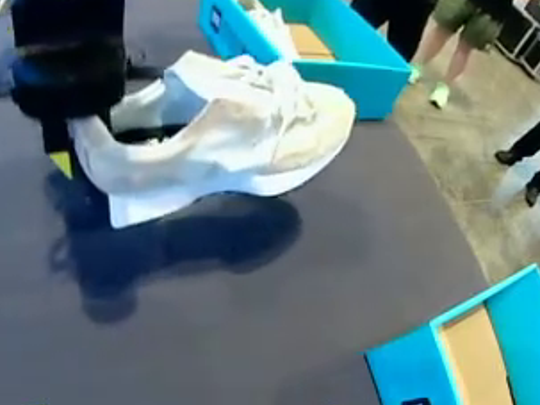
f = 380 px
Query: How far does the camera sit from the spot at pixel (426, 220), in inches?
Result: Around 25.7 inches.
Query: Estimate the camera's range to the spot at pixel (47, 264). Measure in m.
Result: Depth: 0.408 meters.
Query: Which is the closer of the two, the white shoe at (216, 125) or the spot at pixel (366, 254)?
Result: The white shoe at (216, 125) is closest.
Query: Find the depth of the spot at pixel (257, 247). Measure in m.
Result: It's about 0.512 meters away.
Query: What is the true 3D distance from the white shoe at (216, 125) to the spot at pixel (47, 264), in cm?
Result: About 29.4 centimeters.
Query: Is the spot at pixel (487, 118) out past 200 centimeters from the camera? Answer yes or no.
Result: yes
